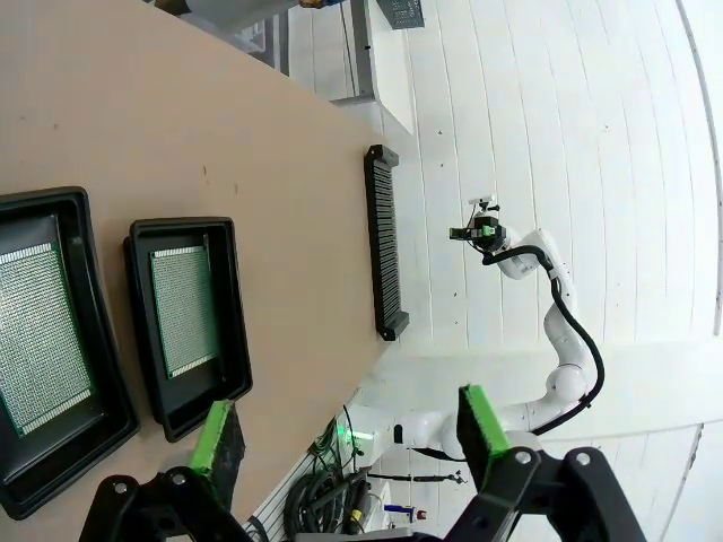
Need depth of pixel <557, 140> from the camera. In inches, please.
It's roughly 73.4 inches from the lens.
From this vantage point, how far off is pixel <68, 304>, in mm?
I'd estimate 247 millimetres.
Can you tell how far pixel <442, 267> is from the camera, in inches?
The camera is 85.3 inches from pixel <442, 267>.
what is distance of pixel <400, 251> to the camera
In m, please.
2.229 metres or so.
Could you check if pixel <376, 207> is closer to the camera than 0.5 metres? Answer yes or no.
no
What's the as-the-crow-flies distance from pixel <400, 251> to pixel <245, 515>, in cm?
They're about 188.0 centimetres apart.
